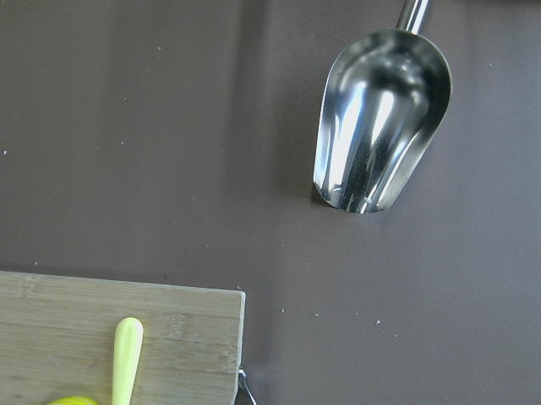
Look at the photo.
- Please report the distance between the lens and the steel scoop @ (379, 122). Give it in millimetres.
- 325 mm
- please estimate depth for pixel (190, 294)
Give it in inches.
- 12.8 in
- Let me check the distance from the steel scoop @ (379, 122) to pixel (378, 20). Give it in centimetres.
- 10.5 cm
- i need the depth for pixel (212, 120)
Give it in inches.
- 14.1 in
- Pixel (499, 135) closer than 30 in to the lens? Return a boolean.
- True
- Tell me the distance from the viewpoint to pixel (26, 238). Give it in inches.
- 14.1 in
